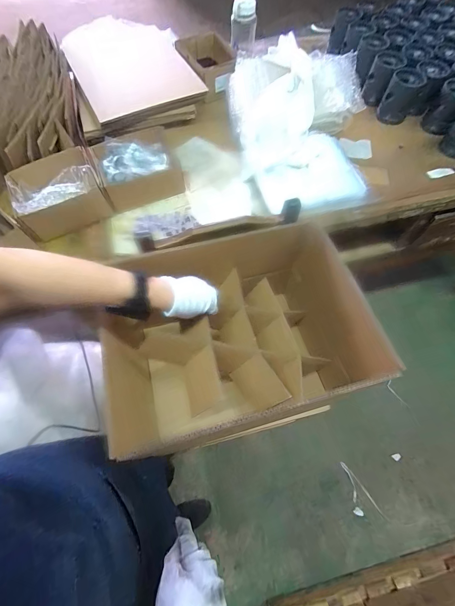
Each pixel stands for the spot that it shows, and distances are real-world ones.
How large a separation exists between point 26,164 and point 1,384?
923 millimetres

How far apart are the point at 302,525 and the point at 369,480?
0.385 meters

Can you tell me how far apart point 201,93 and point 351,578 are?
1.851 m

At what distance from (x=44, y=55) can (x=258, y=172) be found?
76.3cm

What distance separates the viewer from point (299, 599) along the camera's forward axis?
3.484 feet

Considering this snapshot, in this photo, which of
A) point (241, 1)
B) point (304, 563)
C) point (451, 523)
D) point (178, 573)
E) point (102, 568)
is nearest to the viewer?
point (102, 568)

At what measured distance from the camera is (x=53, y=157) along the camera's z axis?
673 mm

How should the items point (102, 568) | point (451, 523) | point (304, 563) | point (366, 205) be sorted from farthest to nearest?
1. point (451, 523)
2. point (304, 563)
3. point (366, 205)
4. point (102, 568)

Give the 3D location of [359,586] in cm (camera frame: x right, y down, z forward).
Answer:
(51.0, 109.6, 106.0)

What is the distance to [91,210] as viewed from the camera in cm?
66.8

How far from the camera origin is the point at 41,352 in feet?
3.860

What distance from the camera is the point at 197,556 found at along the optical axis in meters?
0.349

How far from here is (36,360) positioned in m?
1.165

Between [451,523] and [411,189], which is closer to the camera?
[411,189]

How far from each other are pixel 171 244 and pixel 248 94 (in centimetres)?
59.1

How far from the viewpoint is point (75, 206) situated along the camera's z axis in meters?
0.644

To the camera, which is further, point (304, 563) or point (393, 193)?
point (304, 563)

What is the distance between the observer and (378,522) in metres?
1.230

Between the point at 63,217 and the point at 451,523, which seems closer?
the point at 63,217

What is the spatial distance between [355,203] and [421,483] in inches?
53.37

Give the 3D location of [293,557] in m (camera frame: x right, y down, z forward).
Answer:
(0.274, 1.062, 1.146)

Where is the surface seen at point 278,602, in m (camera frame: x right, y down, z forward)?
(0.201, 1.173, 1.076)

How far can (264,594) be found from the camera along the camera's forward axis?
110.2cm
